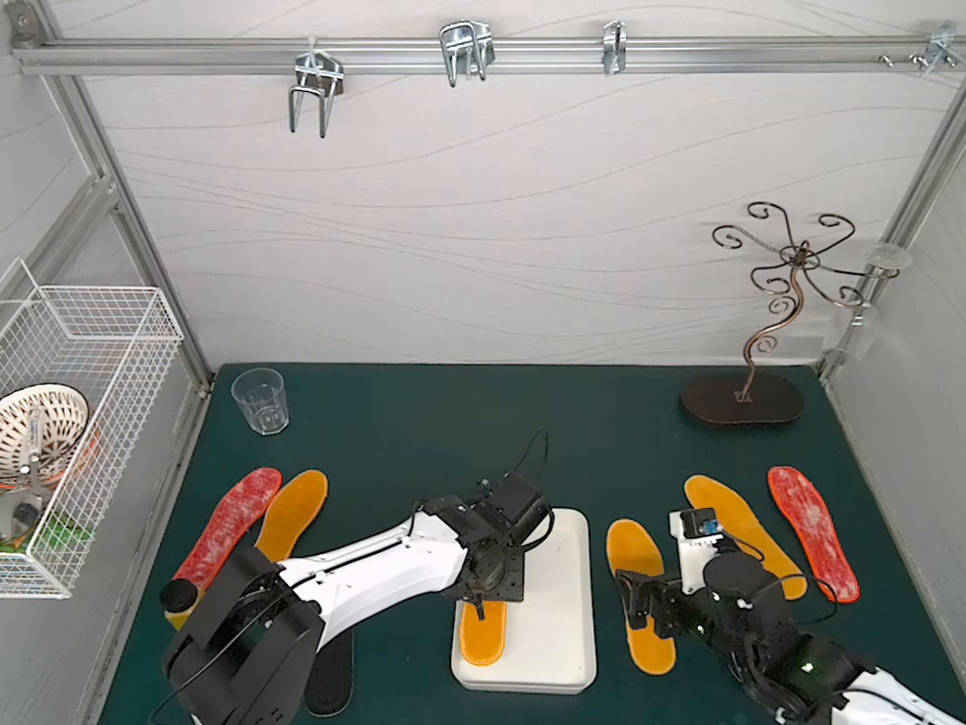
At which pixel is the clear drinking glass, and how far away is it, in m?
(259, 391), 1.159 m
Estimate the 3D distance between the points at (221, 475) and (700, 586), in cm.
76.4
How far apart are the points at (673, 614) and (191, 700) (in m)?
0.499
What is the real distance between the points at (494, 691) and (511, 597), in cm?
15.1
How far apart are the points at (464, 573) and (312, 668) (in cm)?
19.1
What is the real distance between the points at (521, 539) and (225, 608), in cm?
33.3
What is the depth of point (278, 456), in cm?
113.9
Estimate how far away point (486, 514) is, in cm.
71.3
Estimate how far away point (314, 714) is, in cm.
83.5
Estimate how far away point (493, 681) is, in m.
0.846
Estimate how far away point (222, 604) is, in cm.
48.6
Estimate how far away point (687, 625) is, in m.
0.734
